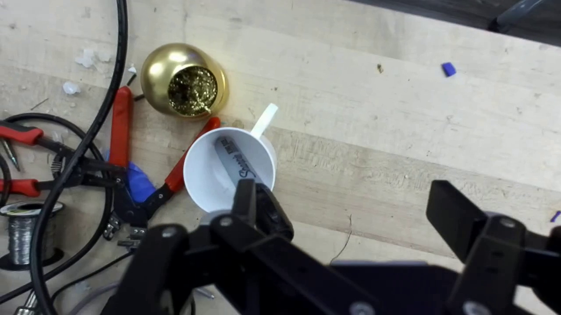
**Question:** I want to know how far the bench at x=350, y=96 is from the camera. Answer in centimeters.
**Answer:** Approximately 32 centimeters.

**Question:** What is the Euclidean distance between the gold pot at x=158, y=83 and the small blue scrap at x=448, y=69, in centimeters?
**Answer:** Straight line: 27 centimeters.

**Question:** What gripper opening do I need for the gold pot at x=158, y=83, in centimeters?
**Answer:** Just about 8 centimeters.

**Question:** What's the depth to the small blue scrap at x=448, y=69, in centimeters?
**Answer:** Estimated at 31 centimeters.

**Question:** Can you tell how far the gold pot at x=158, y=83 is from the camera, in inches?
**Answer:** It's about 10 inches away.

